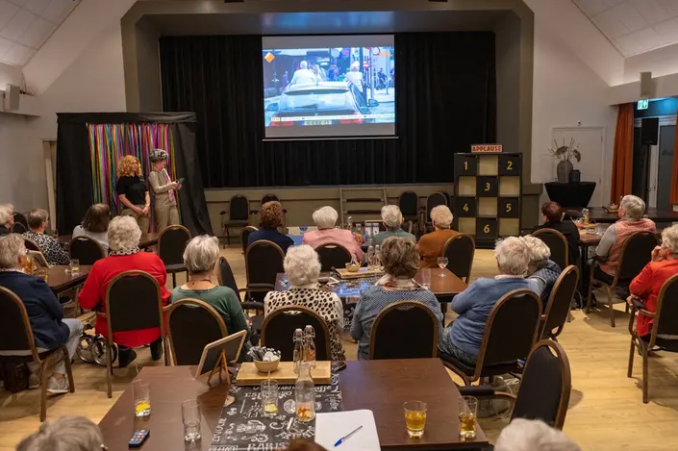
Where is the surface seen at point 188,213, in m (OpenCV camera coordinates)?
(-2.53, -0.19, 9.91)

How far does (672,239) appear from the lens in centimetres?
407

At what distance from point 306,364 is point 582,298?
15.3 feet

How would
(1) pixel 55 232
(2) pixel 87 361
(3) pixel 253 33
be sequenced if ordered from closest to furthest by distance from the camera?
(2) pixel 87 361
(1) pixel 55 232
(3) pixel 253 33

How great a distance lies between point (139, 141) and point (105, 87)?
1451mm

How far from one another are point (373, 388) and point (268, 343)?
2.63ft

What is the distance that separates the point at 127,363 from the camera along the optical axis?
4802mm

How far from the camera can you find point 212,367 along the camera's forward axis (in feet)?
8.07

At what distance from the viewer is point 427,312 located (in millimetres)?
3059

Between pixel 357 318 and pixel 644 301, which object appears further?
pixel 644 301

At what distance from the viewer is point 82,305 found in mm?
4248

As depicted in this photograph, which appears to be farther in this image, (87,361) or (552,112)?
(552,112)

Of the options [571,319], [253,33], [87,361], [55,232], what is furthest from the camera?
[253,33]

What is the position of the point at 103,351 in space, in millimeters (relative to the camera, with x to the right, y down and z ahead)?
(-1968, 1052, 4914)

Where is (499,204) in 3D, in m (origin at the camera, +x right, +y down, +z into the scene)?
(2.65, -0.35, 9.76)

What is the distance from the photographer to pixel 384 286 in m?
3.29

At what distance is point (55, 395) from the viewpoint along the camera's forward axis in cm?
425

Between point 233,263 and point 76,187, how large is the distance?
2704 mm

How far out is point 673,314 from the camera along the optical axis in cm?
383

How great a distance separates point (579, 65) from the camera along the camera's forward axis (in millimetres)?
10125

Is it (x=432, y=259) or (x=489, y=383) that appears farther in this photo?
(x=432, y=259)

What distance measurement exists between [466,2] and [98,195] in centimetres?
675

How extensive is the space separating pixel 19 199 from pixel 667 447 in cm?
954
